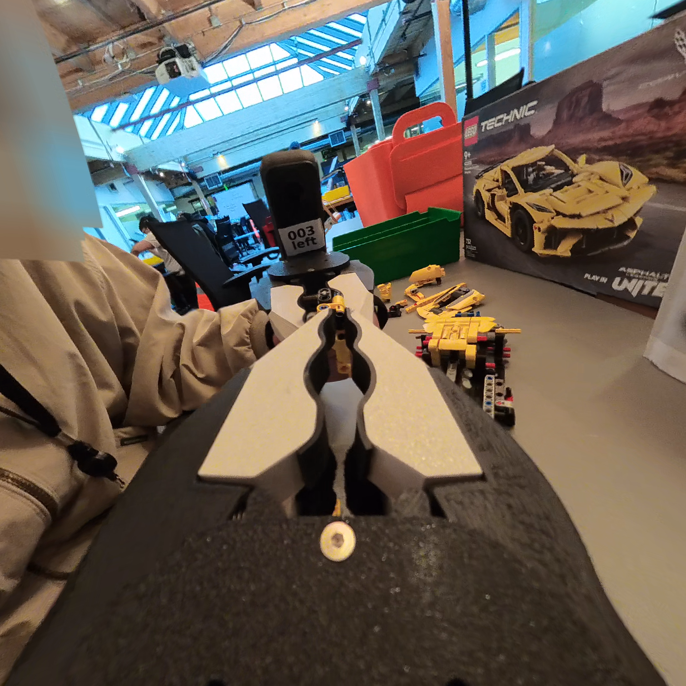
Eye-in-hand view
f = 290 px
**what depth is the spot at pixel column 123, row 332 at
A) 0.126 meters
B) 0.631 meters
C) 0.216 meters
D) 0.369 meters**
D)

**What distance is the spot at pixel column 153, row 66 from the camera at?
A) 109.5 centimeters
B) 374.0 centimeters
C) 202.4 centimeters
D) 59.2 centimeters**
B)

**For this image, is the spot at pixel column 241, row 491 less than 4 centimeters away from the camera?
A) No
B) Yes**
A)

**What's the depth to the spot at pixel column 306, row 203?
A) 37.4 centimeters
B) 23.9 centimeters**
B)

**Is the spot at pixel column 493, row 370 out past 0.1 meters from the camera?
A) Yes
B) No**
A)

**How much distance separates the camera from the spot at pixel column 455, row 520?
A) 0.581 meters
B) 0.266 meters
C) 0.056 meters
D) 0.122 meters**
C)

